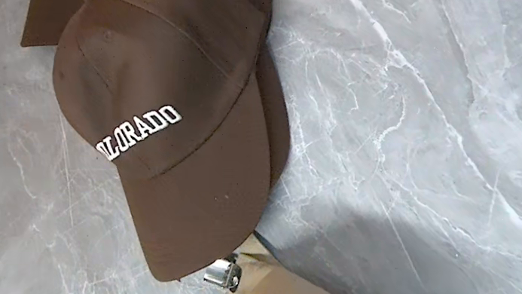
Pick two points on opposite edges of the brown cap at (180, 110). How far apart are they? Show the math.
Real size ~ 15.4 cm
Edges: (102, 154), (271, 60)
Size in pixels = sqrt((271 - 102)**2 + (154 - 60)**2) = 193 px
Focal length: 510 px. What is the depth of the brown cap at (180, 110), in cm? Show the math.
Depth = focal length * real size / size in pixels = 510 * 15.4 / 193 = 40.7 cm
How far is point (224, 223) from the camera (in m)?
0.394
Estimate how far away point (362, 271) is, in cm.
37.4
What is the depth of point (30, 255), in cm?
51.1
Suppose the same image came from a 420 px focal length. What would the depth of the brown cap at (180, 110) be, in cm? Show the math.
Depth = focal length * real size / size in pixels = 420 * 15.4 / 193 = 33.5 cm
